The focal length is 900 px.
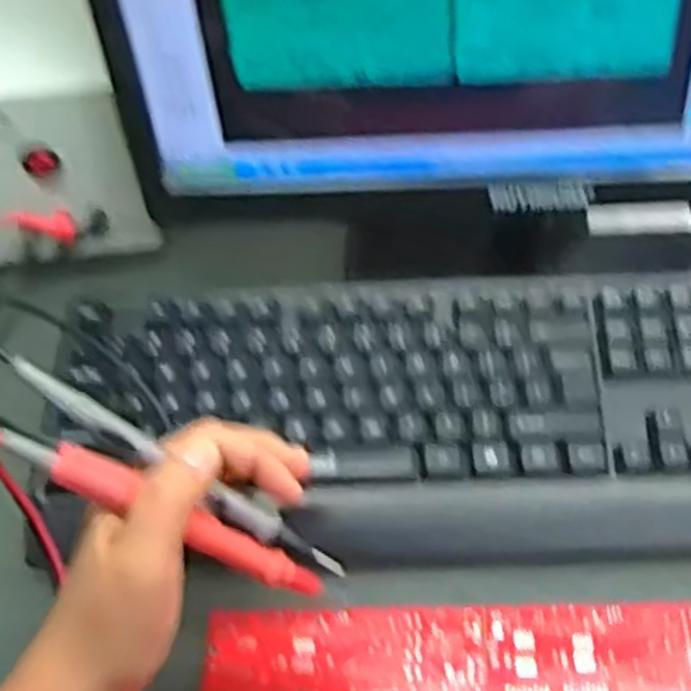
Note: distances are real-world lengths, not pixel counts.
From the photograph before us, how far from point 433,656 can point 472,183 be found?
0.844 ft

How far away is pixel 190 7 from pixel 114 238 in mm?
162

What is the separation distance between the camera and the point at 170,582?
1.070 feet

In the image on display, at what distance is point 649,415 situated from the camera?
44.4 centimetres

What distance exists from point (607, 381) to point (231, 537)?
0.730 feet

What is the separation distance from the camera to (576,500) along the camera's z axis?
1.426 ft

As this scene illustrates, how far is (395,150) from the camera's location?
50.7 cm

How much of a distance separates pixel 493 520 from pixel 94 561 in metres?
0.202

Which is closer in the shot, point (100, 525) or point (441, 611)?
point (100, 525)

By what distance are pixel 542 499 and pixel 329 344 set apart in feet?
0.458

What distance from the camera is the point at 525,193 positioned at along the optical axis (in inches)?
19.87

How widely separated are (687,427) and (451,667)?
0.171 m

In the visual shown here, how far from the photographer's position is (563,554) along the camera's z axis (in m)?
0.442

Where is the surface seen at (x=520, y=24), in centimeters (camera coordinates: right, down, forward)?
(8.6, -15.2, 45.3)

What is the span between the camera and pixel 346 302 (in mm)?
499

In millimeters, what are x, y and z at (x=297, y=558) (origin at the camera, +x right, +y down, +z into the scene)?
(-19, 85, 351)

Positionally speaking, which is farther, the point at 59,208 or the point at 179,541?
the point at 59,208

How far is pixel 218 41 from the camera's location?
473mm

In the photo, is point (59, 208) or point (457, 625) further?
point (59, 208)

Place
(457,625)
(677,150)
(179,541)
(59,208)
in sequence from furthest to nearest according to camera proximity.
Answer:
(59,208) → (677,150) → (457,625) → (179,541)

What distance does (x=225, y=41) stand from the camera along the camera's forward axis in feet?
1.549

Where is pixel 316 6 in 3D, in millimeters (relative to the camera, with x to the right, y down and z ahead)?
(-11, -158, 458)

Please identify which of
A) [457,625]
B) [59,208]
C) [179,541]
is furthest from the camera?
[59,208]
